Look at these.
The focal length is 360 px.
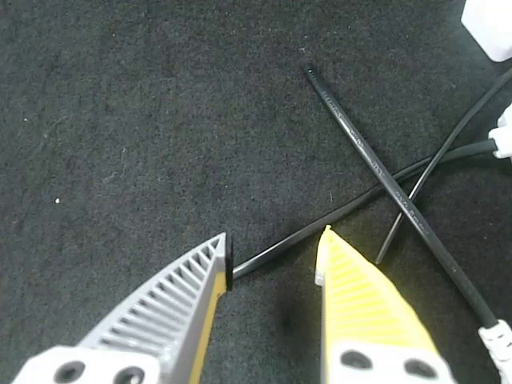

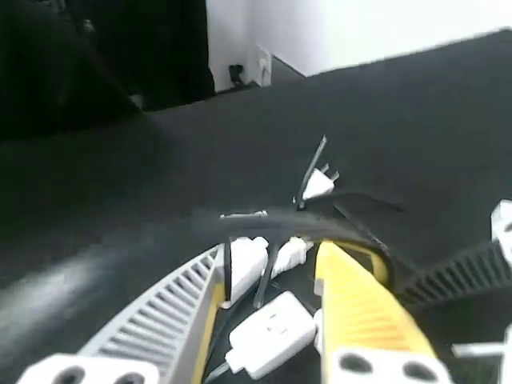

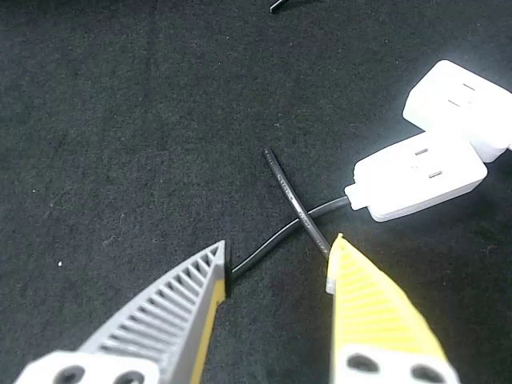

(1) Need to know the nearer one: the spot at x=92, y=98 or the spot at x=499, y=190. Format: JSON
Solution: {"result": "spot at x=499, y=190"}
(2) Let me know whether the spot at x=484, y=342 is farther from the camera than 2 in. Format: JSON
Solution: {"result": true}
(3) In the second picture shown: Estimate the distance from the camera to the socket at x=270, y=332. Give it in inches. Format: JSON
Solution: {"result_in": 8.8}
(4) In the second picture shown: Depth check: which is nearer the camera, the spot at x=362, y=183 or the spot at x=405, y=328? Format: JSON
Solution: {"result": "spot at x=405, y=328"}
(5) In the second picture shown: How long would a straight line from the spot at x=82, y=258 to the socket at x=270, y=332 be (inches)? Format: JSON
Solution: {"result_in": 6.6}
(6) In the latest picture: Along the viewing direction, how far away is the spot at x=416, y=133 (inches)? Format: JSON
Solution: {"result_in": 7.4}
